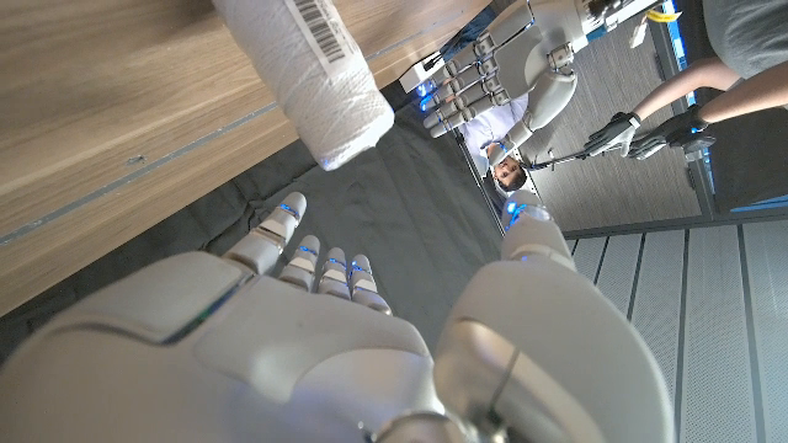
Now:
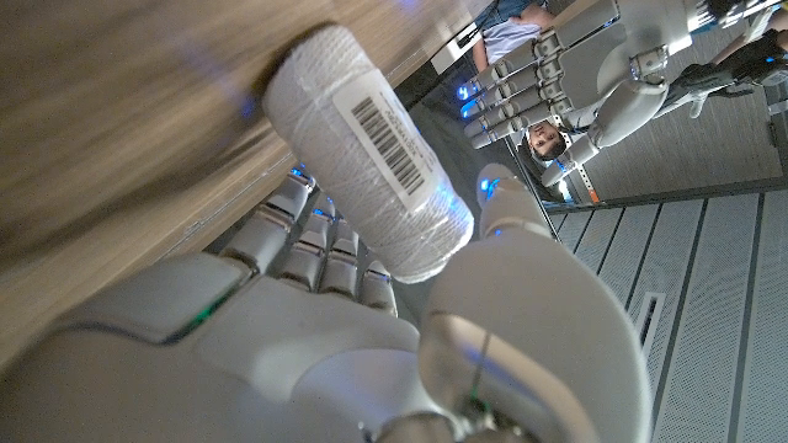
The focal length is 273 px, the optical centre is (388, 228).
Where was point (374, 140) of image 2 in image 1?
[300, 8]
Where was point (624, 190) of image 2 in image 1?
[576, 223]
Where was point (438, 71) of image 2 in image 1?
[406, 91]
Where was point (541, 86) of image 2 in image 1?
[483, 81]
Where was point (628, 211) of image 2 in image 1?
[580, 242]
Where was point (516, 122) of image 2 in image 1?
[466, 113]
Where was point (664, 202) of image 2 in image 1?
[610, 235]
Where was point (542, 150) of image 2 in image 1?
[506, 181]
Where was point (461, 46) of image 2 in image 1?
[426, 69]
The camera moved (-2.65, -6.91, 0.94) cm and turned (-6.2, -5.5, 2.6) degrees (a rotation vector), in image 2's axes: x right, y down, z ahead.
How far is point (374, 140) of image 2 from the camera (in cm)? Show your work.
Same point in image 1: (300, 8)
Lens distortion: small, but non-square pixels can throw off triangulation
Depth by eye ≈ 10.3 cm
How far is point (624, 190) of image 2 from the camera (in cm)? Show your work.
Same point in image 1: (576, 223)
Lens distortion: small
With the camera's turn undone = (576, 223) rotated by (6.2, 5.5, -2.6) degrees = (619, 182)
Disparity in y = 182 − 190 = -8 px, too small to triangulate
Depth by eye ≈ 183.2 cm
